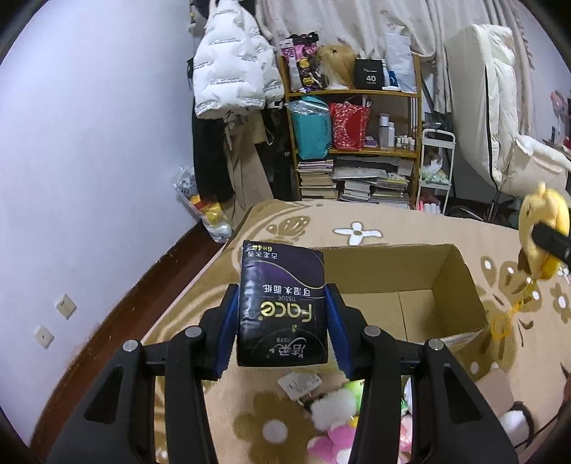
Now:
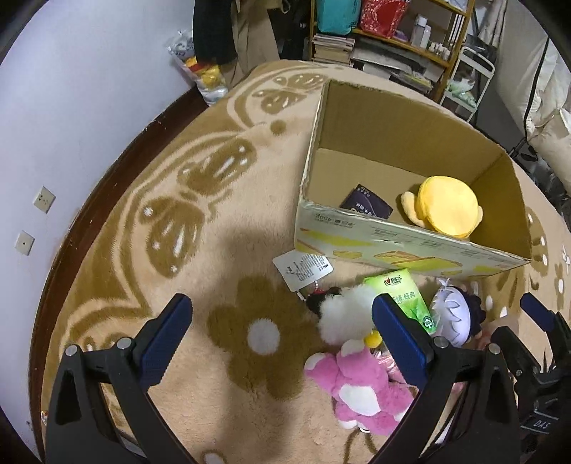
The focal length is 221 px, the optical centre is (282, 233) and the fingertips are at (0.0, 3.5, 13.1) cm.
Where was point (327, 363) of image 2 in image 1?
[322, 440]
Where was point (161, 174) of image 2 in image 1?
[185, 317]
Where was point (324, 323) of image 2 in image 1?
[315, 417]
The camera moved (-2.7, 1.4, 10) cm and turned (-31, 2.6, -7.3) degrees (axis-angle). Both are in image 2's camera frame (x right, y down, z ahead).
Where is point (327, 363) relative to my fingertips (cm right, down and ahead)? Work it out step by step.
Same point in image 1: (322, 440)
Lens distortion: too large to triangulate
Depth by eye ≈ 16.1 cm
Right of the camera ≈ 3.8 cm
Down from the camera ≈ 11.0 cm
Offset = (right, down, depth) - fingertips = (3.8, 11.0, 16.1) - (0.0, 3.5, 13.1) = (3.8, 7.5, 3.0) cm
Would closing now pinch that exact spot? no
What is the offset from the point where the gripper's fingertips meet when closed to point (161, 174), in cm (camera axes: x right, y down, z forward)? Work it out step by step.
Same point in image 1: (185, 317)
Lens distortion: too large to triangulate
Depth by eye ≈ 28.7 cm
Right of the camera ≈ -18.2 cm
Down from the camera ≈ -8.8 cm
Offset = (right, down, depth) - fingertips = (-18.2, -8.8, 28.7) - (0.0, 3.5, 13.1) = (-18.2, -12.3, 15.6) cm
Would closing now pinch that exact spot? no
